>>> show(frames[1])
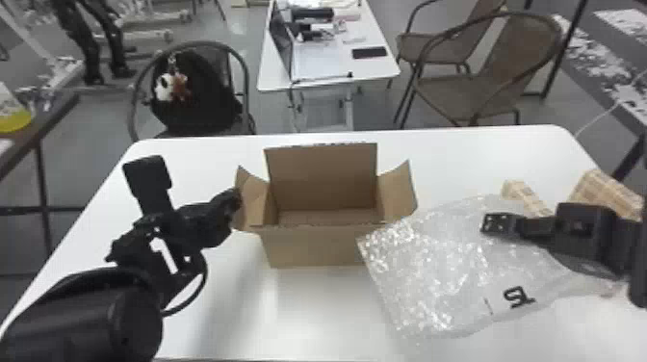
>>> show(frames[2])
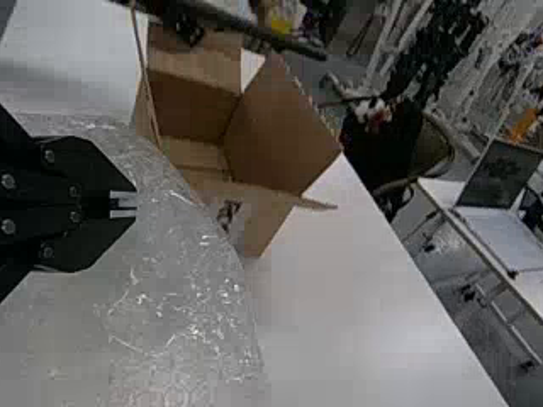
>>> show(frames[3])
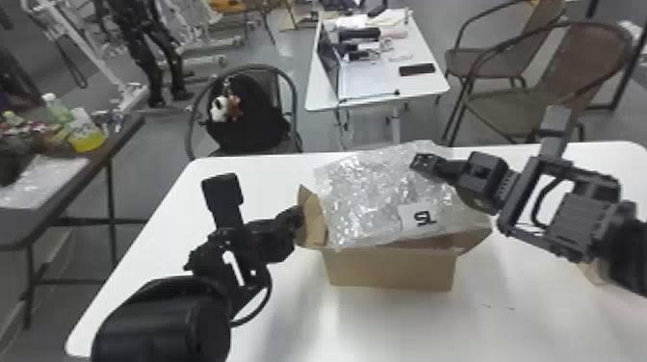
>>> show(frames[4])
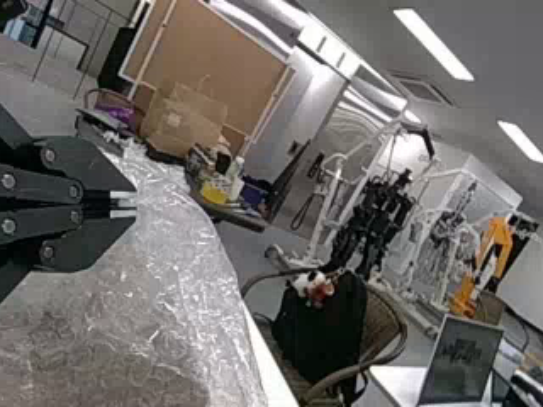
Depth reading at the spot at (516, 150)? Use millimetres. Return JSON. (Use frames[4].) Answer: {"result_mm": 5515}
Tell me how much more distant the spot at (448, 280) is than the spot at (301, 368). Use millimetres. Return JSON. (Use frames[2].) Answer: {"result_mm": 1841}
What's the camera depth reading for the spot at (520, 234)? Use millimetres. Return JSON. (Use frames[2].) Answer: {"result_mm": 1154}
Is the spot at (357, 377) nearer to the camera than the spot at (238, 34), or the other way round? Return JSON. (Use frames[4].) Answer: {"result": "spot at (357, 377)"}
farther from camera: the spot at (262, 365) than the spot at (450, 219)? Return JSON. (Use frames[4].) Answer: {"result": false}
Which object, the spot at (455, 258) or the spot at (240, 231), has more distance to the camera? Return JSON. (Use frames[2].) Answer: {"result": "spot at (455, 258)"}
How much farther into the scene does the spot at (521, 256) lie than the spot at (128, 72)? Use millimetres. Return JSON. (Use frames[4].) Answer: {"result_mm": 4824}
